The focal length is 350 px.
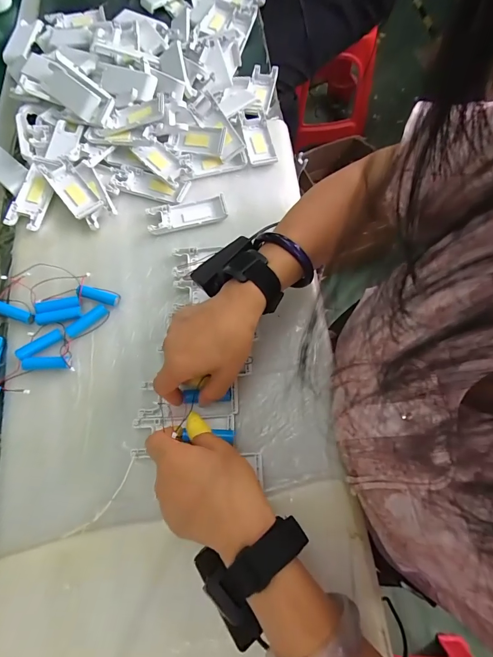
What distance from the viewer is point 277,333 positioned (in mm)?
397

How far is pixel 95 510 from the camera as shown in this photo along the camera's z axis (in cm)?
35.3

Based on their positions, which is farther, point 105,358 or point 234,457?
point 105,358

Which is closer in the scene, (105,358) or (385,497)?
(385,497)

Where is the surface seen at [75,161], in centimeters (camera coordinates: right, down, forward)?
(-23.3, -23.1, 47.3)

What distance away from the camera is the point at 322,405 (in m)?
0.377

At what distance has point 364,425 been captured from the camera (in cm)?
31.1

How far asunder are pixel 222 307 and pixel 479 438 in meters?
0.211

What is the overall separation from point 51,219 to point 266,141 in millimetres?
316

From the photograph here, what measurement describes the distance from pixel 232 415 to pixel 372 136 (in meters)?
1.567

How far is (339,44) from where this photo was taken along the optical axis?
98.9 centimetres

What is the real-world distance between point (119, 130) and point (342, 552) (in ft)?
1.852

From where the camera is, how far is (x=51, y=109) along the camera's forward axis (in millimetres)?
498

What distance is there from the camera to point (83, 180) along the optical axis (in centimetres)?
46.6

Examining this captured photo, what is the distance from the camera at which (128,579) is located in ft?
1.095

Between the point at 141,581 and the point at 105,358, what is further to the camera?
the point at 105,358

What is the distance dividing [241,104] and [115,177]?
0.218m

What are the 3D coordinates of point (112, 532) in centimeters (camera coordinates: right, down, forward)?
(-12.7, 19.4, 34.5)

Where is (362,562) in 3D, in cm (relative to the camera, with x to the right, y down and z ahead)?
(10.6, 21.1, 32.5)

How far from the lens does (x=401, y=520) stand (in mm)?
268

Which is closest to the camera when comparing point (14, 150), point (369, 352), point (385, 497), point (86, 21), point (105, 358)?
point (385, 497)

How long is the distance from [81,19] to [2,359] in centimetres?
61.9

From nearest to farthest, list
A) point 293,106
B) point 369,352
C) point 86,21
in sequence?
point 369,352
point 86,21
point 293,106
